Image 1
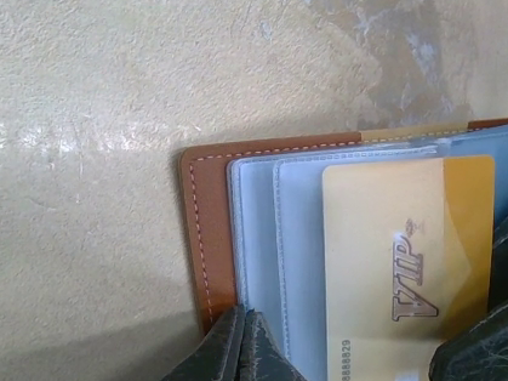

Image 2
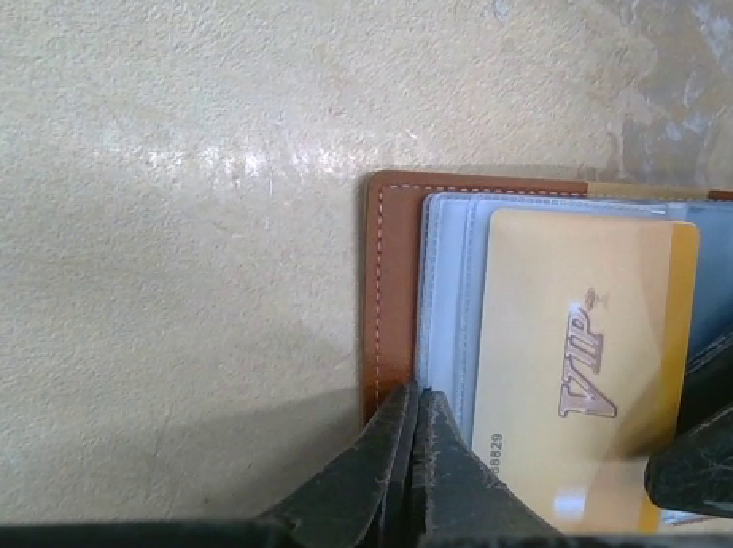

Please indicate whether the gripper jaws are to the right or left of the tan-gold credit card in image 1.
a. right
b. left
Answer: b.
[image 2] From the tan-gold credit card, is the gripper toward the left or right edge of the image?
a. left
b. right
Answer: a.
